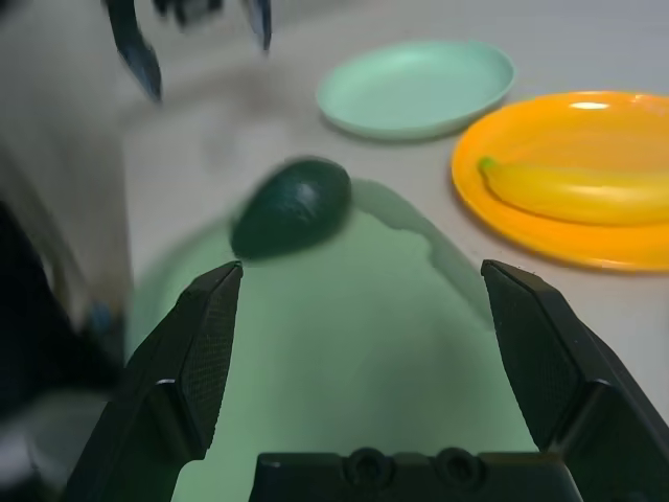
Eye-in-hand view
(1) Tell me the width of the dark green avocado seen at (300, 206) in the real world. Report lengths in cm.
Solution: 5.7
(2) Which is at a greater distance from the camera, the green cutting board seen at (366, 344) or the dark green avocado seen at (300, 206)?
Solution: dark green avocado
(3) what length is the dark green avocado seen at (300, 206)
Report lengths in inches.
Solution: 3.7
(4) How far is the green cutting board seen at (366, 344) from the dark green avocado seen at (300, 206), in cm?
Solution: 10.3
